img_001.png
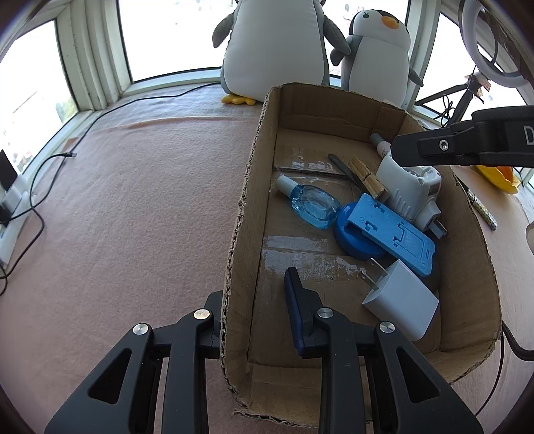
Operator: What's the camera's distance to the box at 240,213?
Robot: 8.8 centimeters.
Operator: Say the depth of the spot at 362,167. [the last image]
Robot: 16.5 centimeters.
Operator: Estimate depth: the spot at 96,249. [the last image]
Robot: 14.1 centimeters.
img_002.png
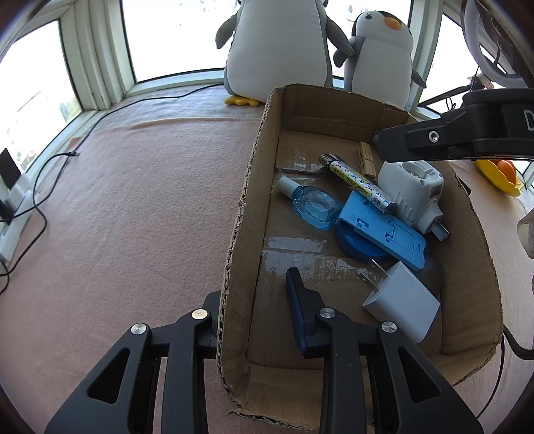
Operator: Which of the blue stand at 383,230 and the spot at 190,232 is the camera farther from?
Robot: The spot at 190,232.
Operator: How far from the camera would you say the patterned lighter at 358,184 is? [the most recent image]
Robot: 14.7 centimeters.
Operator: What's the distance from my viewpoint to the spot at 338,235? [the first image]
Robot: 14.3 centimeters.
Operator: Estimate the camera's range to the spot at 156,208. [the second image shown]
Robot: 16.9 centimeters.
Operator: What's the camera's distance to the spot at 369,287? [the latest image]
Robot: 11.8 centimeters.
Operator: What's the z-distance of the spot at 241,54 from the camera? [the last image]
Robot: 22.8 centimeters.
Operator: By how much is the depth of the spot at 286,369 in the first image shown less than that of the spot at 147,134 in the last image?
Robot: 14.6 centimeters.
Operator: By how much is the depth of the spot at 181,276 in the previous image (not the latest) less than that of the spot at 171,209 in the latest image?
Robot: 3.3 centimeters.
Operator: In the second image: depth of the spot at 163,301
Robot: 12.4 centimeters.
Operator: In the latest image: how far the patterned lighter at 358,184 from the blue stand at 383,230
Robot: 4.1 centimeters.
